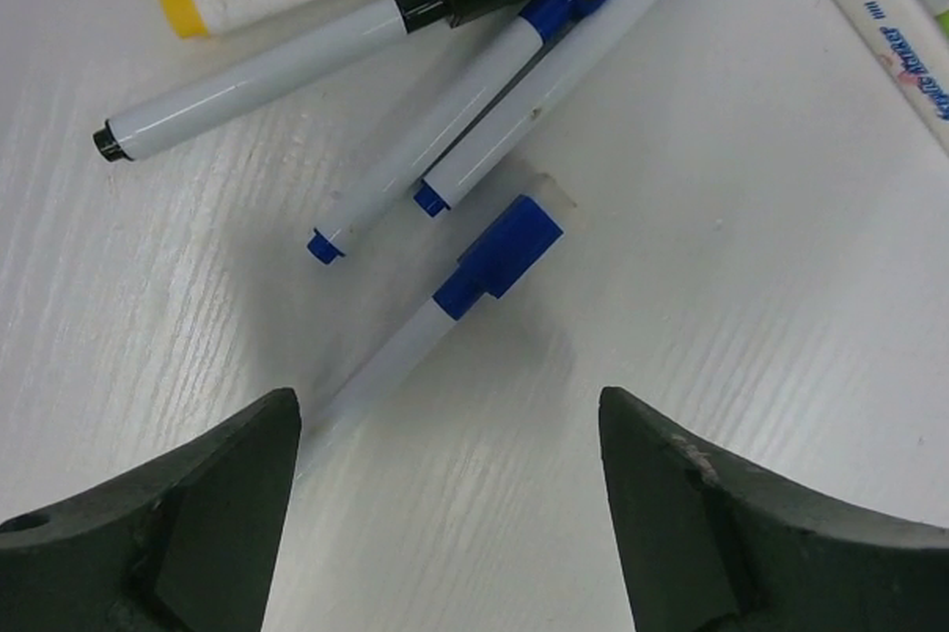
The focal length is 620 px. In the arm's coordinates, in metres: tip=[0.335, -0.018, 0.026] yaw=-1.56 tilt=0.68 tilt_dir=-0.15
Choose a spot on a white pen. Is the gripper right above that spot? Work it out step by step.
White pen: pixel (525, 231)
Going straight down, the gripper lands at: (439, 384)
Offset right in the image ≈ 0.018 m
Offset up in the image ≈ 0.040 m
Image right, in the arm's axes = (cos(yaw), sin(yaw)) = (cos(-1.56), sin(-1.56)) = (0.011, -1.000)
Image up, in the arm's axes = (-sin(yaw), cos(yaw)) = (1.000, 0.011)
Move = offset right × image right + offset up × image up = 0.018 × (0.011, -1.000) + 0.040 × (1.000, 0.011) = (0.040, -0.018) m
Goal = tip + move = (0.335, -0.018) + (0.040, -0.018) = (0.375, -0.036) m
Length of the move = √(0.040² + (-0.018)²) = 0.044 m
Lined up (within 0.02 m)? 0.044 ≥ 0.02, so no
